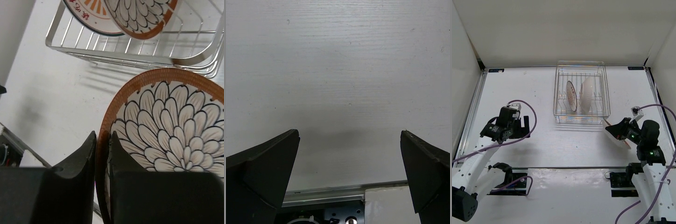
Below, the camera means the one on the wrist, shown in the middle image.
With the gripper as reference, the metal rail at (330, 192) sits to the left.
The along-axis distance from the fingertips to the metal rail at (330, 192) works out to 0.6 cm.
